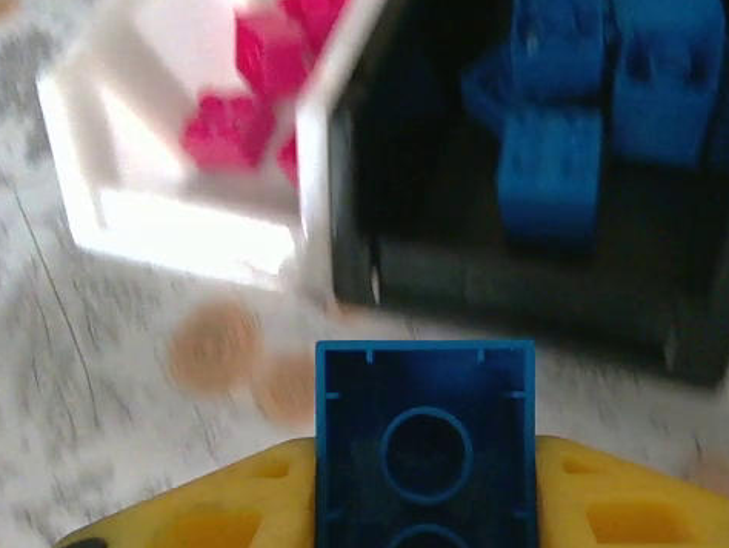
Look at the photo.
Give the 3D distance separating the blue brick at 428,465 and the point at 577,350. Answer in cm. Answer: 10.1 centimeters.
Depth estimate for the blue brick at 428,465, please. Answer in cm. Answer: 8.8 centimeters.
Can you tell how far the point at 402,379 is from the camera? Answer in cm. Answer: 9.0 centimeters.
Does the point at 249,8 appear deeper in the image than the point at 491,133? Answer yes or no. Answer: Yes.
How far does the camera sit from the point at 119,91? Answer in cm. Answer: 24.5 centimeters.
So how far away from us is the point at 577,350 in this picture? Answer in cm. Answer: 17.3 centimeters.
